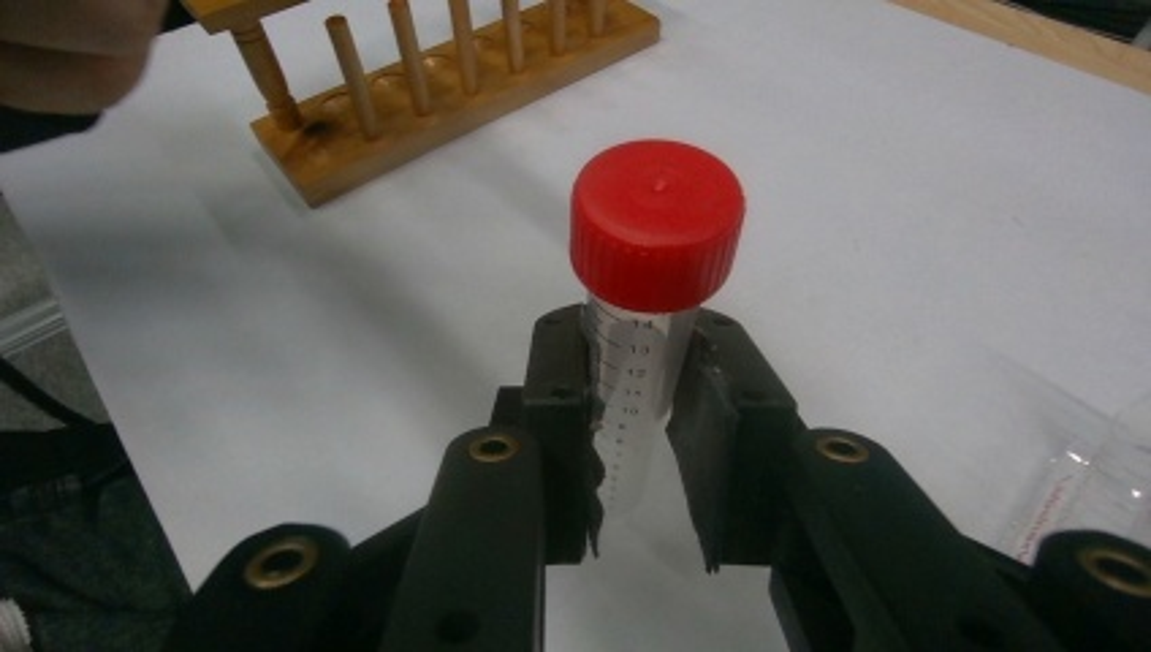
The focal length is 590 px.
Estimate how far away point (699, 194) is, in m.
0.059
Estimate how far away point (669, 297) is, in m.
0.061
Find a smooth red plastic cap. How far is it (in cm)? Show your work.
Pixel: (658, 194)
Opposite edges: (656, 142), (656, 311)
Size in the image = 311 - 142 = 169 px
True size ≈ 1.8 cm
Depth = focal length * true size / size in the image = 590 * 1.8 / 169 = 6.3 cm
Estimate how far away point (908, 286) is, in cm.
25.3
